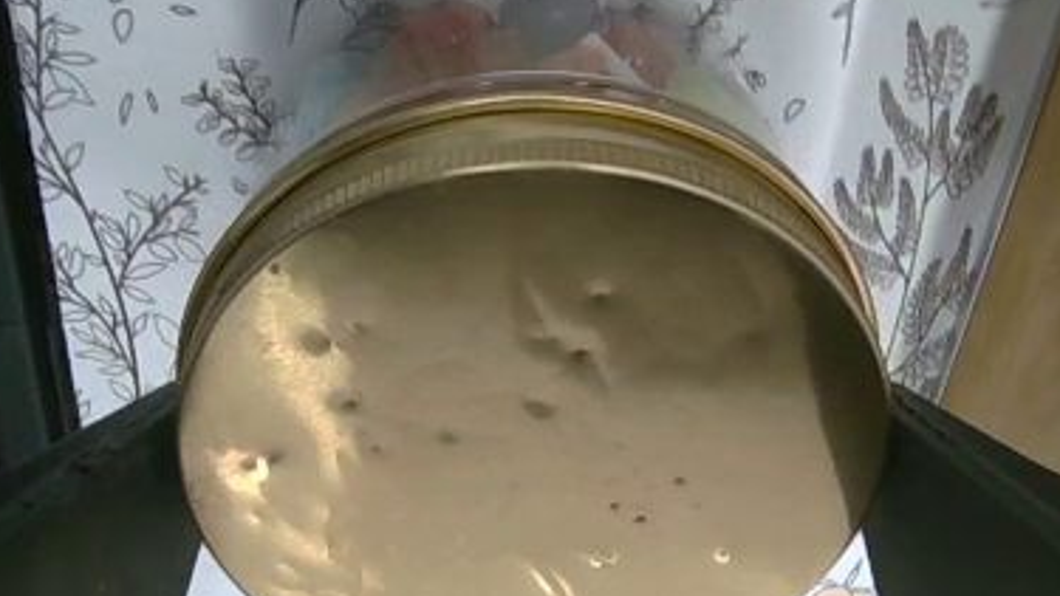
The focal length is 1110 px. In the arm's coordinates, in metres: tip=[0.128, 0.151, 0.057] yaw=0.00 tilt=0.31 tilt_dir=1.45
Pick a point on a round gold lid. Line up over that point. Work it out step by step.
Round gold lid: at (530, 422)
Going straight down, the gripper lands at: (533, 406)
Offset right in the picture ≈ -0.001 m
Offset up in the picture ≈ 0.016 m
Picture right, in the arm's axes = (cos(yaw), sin(yaw)) = (cos(0.00), sin(0.00)) = (1.000, 0.000)
Picture up, in the arm's axes = (-sin(yaw), cos(yaw)) = (0.000, 1.000)
Move = offset right × picture right + offset up × picture up = -0.001 × (1.000, 0.000) + 0.016 × (0.000, 1.000) = (-0.001, 0.016) m
New position = tip + move = (0.128, 0.151) + (-0.001, 0.016) = (0.127, 0.167) m
Distance to move = √((-0.001)² + 0.016²) = 0.016 m
Lined up already (within 0.02 m)? 0.016 < 0.02, so yes
